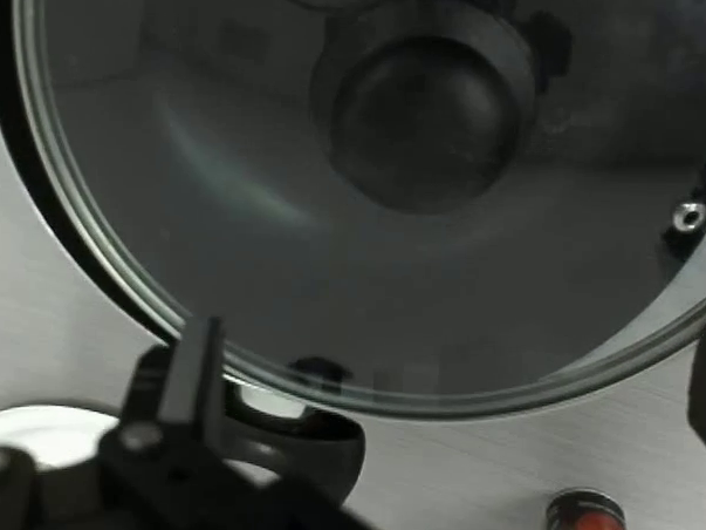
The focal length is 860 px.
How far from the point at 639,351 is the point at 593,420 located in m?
0.17

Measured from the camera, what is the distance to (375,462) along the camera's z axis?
49.6 cm

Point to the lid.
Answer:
(246, 216)

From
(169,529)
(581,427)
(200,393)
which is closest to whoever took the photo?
(169,529)

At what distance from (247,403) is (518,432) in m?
0.18

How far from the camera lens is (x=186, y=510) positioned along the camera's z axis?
3.94 inches

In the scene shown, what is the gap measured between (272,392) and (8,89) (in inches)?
5.80

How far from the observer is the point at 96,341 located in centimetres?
47.7

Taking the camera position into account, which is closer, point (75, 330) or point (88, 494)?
point (88, 494)

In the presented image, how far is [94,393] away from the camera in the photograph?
0.50m

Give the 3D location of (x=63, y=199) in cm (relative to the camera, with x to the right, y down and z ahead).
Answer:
(-10.5, -2.4, 30.5)

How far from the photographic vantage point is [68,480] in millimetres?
112

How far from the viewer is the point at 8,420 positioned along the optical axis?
51.7 centimetres

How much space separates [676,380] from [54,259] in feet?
1.06

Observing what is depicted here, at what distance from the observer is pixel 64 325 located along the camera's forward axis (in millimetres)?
476

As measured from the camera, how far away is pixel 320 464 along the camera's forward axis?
0.35 meters

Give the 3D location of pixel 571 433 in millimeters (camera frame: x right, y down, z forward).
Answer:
(114, 88, 458)

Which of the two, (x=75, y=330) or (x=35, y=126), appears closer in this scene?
(x=35, y=126)
